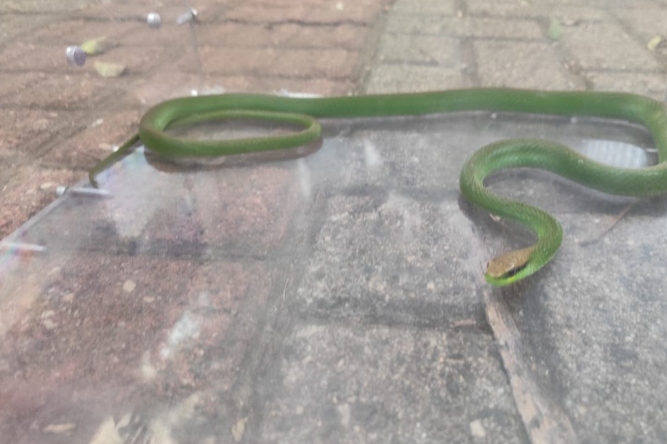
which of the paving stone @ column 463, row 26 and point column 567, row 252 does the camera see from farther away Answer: The paving stone @ column 463, row 26
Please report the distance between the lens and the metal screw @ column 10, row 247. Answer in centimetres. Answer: ~42.5 cm
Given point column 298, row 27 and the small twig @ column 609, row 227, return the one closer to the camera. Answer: The small twig @ column 609, row 227
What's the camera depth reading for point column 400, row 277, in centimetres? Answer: ~40.7 cm
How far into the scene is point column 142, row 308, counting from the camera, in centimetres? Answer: ~38.6 cm
